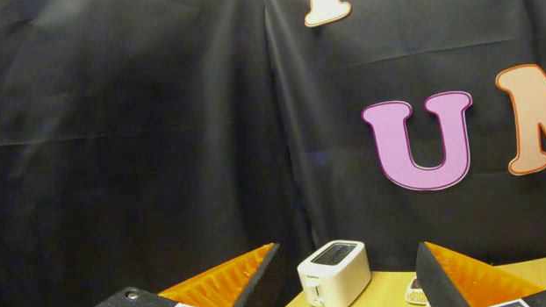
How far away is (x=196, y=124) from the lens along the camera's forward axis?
2.181 feet

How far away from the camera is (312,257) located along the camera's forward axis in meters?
0.686

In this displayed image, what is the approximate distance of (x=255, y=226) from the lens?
0.765 meters

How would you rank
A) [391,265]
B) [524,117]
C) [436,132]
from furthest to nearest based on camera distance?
[391,265] > [436,132] > [524,117]

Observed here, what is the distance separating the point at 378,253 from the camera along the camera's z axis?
776mm

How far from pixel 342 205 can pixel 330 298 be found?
338 mm

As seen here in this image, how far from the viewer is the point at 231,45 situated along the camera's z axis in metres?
0.776

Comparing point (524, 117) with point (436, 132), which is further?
point (436, 132)

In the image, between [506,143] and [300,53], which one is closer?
[506,143]

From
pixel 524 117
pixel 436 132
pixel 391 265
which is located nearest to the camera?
pixel 524 117

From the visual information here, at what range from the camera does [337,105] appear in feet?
2.582

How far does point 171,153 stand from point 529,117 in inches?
33.05

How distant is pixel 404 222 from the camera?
27.98 inches

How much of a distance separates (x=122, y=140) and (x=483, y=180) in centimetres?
83.1

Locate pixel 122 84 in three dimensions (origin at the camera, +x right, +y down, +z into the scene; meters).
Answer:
(-0.327, -0.147, 0.518)

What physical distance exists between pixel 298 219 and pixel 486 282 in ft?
2.831

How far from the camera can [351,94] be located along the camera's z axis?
753mm

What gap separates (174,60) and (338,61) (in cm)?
46.2

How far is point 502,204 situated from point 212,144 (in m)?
0.757

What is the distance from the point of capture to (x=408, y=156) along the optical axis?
67.6cm

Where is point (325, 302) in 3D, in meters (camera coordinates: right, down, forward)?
(0.098, 0.415, 0.592)

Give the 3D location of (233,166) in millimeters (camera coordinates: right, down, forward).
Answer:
(-107, 39, 739)

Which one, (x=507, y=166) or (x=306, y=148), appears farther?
(x=306, y=148)
